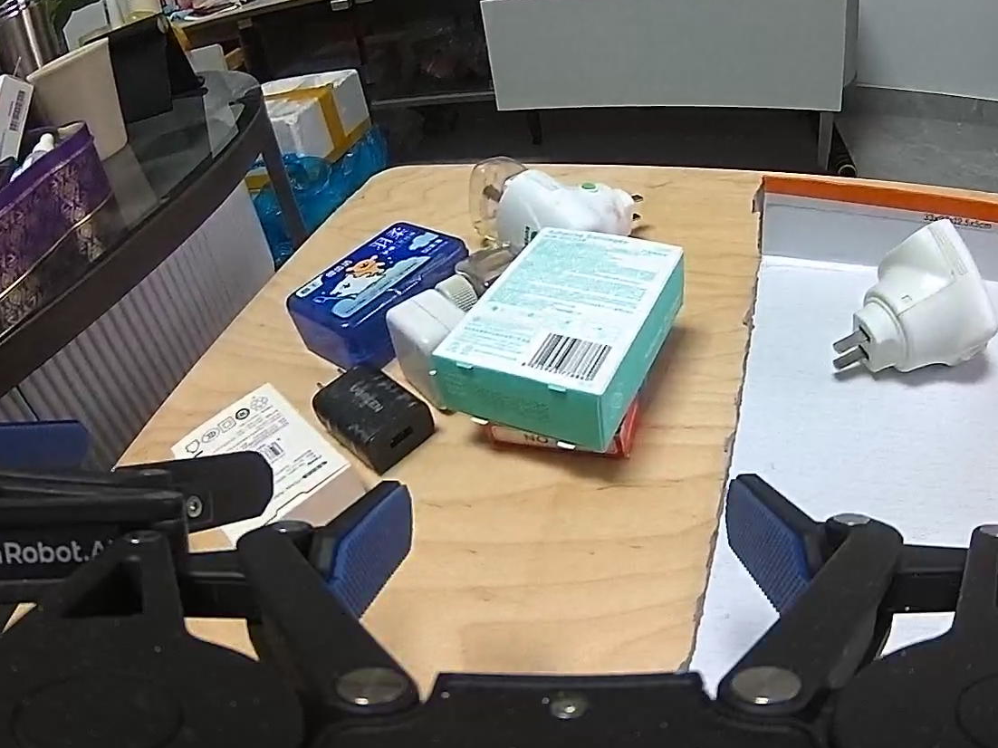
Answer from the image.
> Planning a pinch grasp on the teal box: how wide is it?
73 mm
> Need depth of the shallow orange-rimmed white cardboard tray from the camera.
248 mm
> Camera-to-teal box range?
250 mm
> distance the teal box at 561,344 and the shallow orange-rimmed white cardboard tray at 934,451
160 mm
